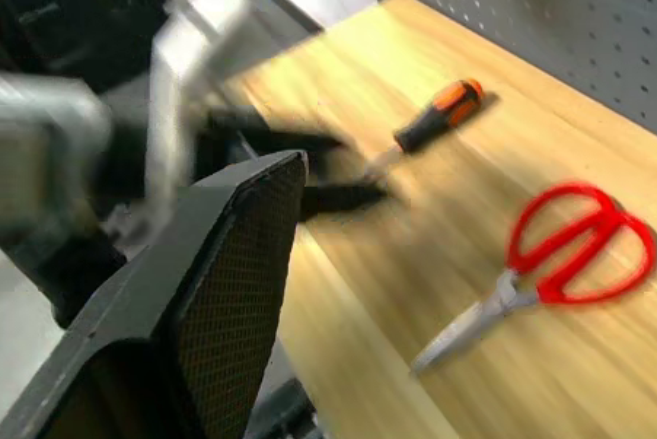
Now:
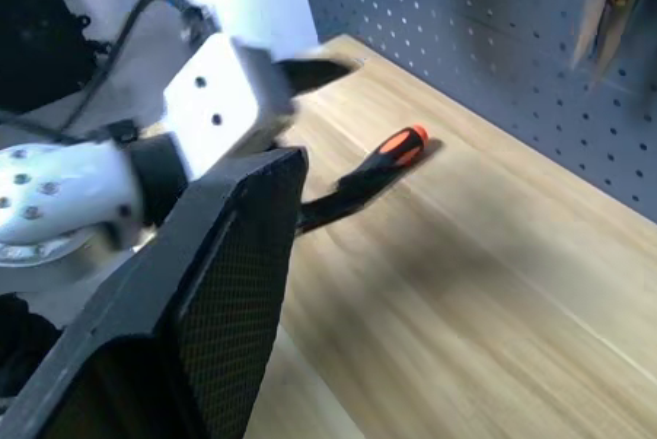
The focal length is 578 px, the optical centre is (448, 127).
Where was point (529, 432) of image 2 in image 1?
[583, 382]
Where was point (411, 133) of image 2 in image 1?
[464, 86]
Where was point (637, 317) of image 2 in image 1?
out of view
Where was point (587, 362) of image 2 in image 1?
[645, 314]
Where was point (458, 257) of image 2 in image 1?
[512, 209]
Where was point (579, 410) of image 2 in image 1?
[635, 362]
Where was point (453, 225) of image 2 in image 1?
[508, 177]
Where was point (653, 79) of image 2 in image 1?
out of view
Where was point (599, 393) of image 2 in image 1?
out of view
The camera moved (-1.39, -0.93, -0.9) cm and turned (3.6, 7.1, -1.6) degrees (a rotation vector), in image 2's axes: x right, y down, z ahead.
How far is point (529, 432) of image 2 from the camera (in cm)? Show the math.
Match in image 1: (583, 382)
Lens distortion: small
Corrected for the turn = (583, 382) rotated by (-3.6, -7.1, 1.6) degrees = (504, 424)
Shift in x = 504 - 529 = -25 px
Pixels from centre = 504 - 448 = 56 px
Depth = (focal length * move right - pixels from centre * move ahead) / shift = (578 * (-1.39) - 56 * (-0.9)) / (-25) = (-803.42 - (-50.4)) / (-25) = -753.02 / (-25) = 30.1 cm
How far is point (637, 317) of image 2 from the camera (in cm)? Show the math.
Match in image 1: out of view, so can't triangulate
Depth ≈ 35.6 cm
